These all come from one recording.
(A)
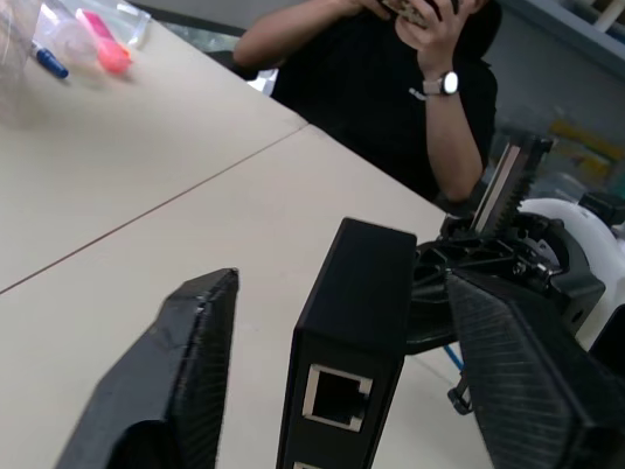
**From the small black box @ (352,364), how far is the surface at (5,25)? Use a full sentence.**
The distance from the small black box @ (352,364) to the surface at (5,25) is 15.8 inches.

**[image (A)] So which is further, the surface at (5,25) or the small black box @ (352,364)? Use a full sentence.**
Depth comparison of the surface at (5,25) and the small black box @ (352,364): the farther is the surface at (5,25).

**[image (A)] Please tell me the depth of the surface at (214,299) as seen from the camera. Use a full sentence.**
The surface at (214,299) sits 3.3 inches from the camera.

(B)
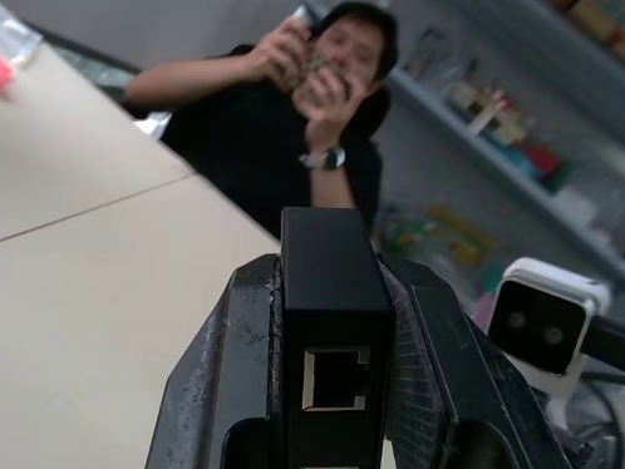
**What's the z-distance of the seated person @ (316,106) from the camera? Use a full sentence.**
From where the picture was taken, the seated person @ (316,106) is about 31.6 inches away.

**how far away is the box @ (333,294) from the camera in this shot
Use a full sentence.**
From the lens, the box @ (333,294) is about 3.0 inches away.

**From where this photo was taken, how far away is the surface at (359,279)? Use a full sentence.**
From where the picture was taken, the surface at (359,279) is about 3.2 inches away.

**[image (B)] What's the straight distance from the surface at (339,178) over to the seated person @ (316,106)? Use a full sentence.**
The surface at (339,178) and the seated person @ (316,106) are 6.1 inches apart.

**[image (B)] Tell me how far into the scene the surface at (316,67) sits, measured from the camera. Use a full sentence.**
The camera depth at the surface at (316,67) is 30.7 inches.

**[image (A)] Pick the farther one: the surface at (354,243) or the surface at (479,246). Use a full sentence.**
As for the surface at (354,243) and the surface at (479,246), the farther away is the surface at (479,246).

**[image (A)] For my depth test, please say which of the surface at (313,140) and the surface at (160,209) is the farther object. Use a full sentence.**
Checking the surface at (313,140) against the surface at (160,209), the farther from the camera turns out to be the surface at (313,140).

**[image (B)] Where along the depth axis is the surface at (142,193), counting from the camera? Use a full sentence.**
Looking through the camera, the surface at (142,193) is about 20.3 inches away.

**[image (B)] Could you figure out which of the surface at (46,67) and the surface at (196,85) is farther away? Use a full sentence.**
Of the surface at (46,67) and the surface at (196,85), the one with the larger depth is the surface at (196,85).

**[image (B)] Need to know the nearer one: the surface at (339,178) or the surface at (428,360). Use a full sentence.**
Of the surface at (339,178) and the surface at (428,360), the camera is closer to the surface at (428,360).

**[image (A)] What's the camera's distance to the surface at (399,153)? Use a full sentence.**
The distance between the lens and the surface at (399,153) is 35.6 inches.

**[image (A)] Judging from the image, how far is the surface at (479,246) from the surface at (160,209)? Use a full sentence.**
The straight-line distance between the surface at (479,246) and the surface at (160,209) is 9.6 inches.

